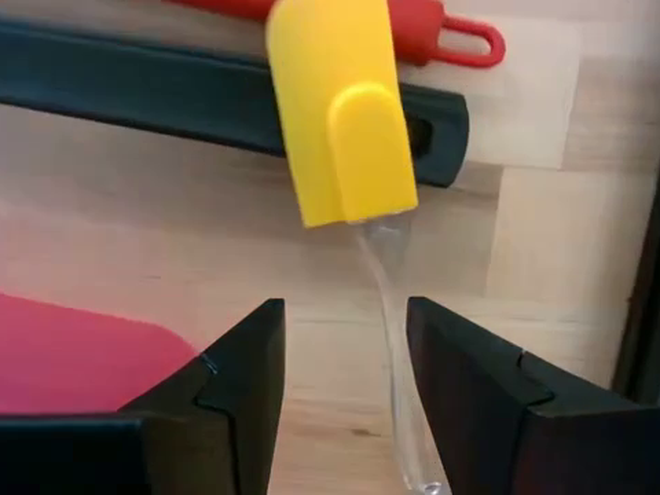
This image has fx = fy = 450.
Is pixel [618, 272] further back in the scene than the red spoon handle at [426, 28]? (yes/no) Yes
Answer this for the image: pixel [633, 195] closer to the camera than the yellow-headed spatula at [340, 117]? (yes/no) No
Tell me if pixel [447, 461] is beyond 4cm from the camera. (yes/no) Yes
